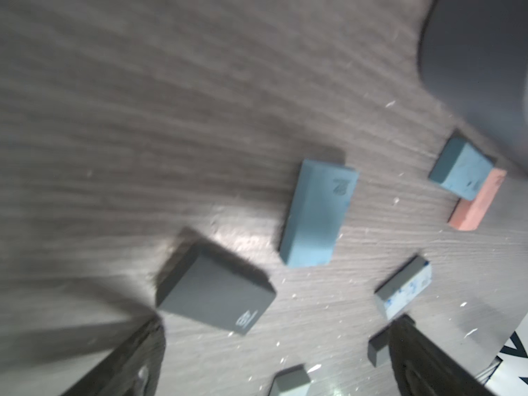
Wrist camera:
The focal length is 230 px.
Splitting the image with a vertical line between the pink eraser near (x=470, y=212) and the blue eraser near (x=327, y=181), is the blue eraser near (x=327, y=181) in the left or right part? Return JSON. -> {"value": "left"}
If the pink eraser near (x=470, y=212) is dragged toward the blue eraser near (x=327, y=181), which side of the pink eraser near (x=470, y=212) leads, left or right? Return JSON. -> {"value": "left"}
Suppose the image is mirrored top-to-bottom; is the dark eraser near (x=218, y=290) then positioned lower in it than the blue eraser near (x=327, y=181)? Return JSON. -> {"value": "no"}
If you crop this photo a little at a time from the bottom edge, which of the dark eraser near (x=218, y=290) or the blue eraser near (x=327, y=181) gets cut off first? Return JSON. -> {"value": "the dark eraser"}
